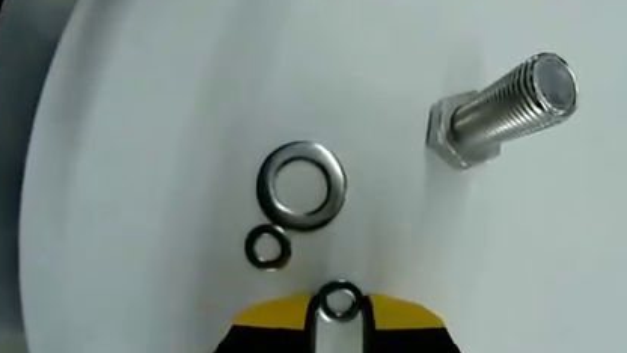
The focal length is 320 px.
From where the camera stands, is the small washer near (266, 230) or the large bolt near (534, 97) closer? large bolt
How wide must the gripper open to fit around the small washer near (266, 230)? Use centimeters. 1.9
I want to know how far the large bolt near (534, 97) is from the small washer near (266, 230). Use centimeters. 10.5
